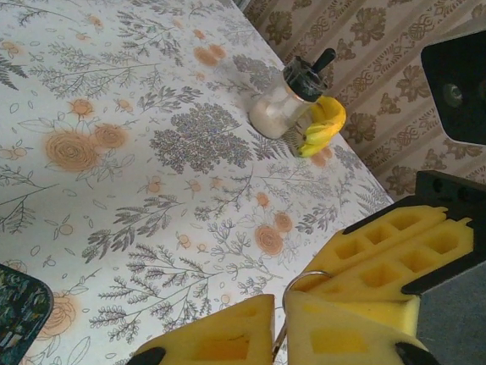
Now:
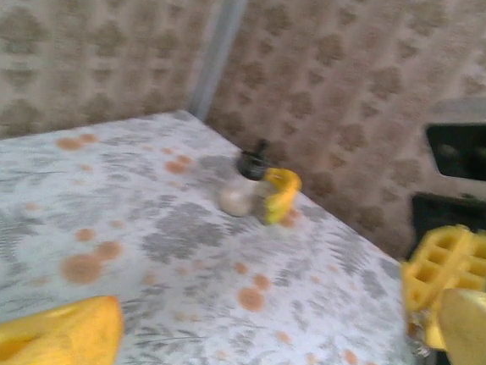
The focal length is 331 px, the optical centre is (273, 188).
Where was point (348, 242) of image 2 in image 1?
[376, 200]
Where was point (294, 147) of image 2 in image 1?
[343, 76]
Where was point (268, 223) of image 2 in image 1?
[300, 155]
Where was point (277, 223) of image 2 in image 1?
[309, 158]
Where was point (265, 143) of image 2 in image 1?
[332, 57]
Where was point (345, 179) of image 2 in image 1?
[390, 130]
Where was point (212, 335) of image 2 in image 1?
[219, 273]
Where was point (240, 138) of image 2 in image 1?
[283, 48]
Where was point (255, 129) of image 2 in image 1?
[304, 42]
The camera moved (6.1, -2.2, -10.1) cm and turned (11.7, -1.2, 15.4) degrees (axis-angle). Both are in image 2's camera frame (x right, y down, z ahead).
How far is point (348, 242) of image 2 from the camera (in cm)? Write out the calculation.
In image 1: (376, 200)
Lens distortion: small
With the camera's turn undone = (376, 200) rotated by (-11.7, 1.2, -15.4) degrees = (394, 239)
Parallax in x = 394 - 348 = 46 px
Pixels from centre = 394 - 273 = 121 px
Depth = (focal length · move right - pixels from centre · move ahead) / parallax = (331 · 6.1 - 121 · (-10.1)) / 46 = (2019.1 - (-1222.1)) / 46 = 3241.2 / 46 = 70.5 cm
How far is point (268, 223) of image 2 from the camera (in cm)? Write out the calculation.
In image 1: (300, 155)
Lens distortion: small
With the camera's turn undone = (300, 155) rotated by (-11.7, 1.2, -15.4) degrees = (306, 215)
Parallax in x = 306 - 268 = 38 px
Pixels from centre = 306 - 273 = 33 px
Depth = (focal length · move right - pixels from centre · move ahead) / parallax = (331 · 6.1 - 33 · (-10.1)) / 38 = (2019.1 - (-333.3)) / 38 = 2352.4 / 38 = 61.9 cm
